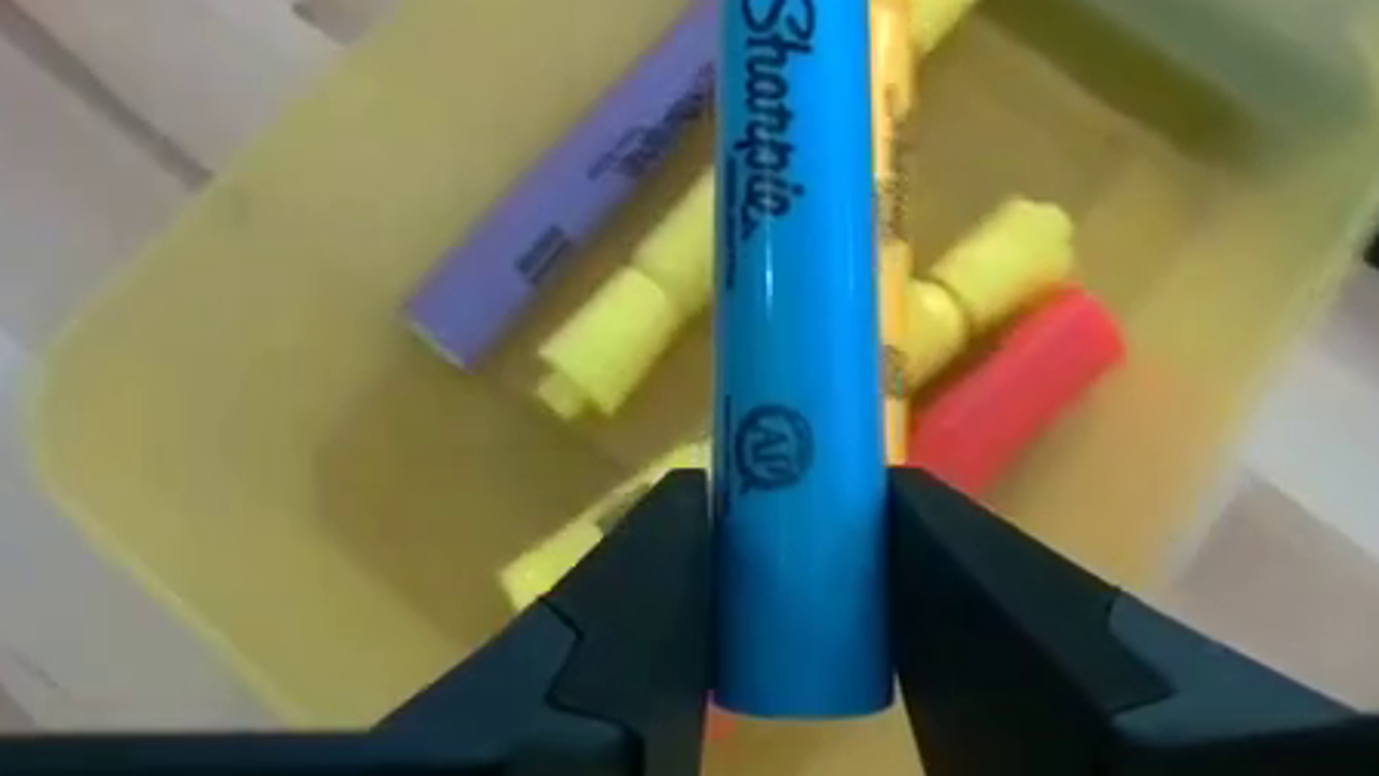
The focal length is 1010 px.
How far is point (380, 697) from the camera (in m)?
0.18
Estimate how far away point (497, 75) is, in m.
0.21
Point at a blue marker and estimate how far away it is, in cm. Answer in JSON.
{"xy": [801, 266], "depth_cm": 10.0}
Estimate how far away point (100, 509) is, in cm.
18.5
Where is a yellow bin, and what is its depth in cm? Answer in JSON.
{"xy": [204, 389], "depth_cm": 19.2}
